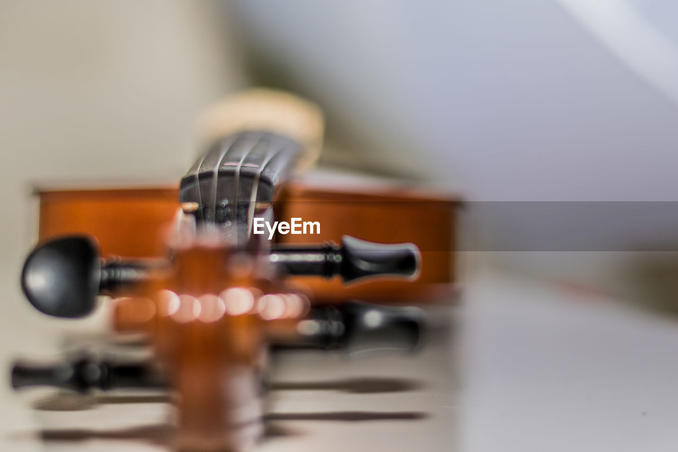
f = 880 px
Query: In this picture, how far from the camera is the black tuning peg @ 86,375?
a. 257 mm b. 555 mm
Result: a
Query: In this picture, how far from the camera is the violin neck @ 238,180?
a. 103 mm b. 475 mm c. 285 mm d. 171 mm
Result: c
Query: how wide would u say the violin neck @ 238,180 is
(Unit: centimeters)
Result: 2.8 cm.
